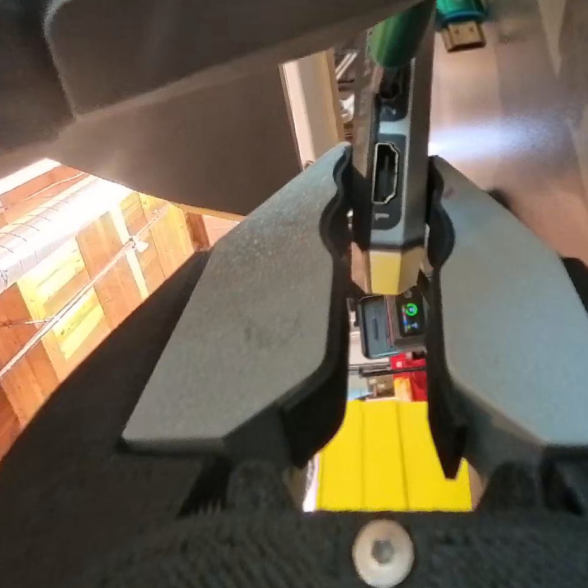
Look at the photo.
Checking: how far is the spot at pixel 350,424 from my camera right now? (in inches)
14.2 inches from the camera.
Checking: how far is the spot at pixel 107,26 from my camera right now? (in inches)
2.3 inches from the camera.
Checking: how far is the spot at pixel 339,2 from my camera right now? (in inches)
2.7 inches from the camera.
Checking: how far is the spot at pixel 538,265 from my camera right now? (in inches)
3.4 inches from the camera.
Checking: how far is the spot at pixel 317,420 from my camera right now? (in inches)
3.0 inches from the camera.
